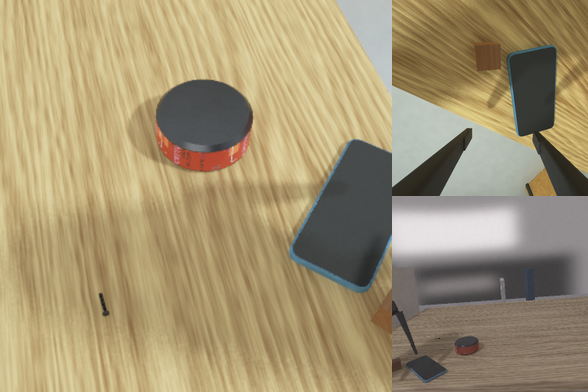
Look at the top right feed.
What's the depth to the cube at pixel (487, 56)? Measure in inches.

~6.0 in

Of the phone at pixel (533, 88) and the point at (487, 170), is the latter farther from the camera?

Yes

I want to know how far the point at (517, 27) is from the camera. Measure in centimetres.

~16.7 cm

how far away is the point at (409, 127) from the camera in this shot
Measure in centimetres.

~102.4 cm

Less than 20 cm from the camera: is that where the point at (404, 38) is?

Yes

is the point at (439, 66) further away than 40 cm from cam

No

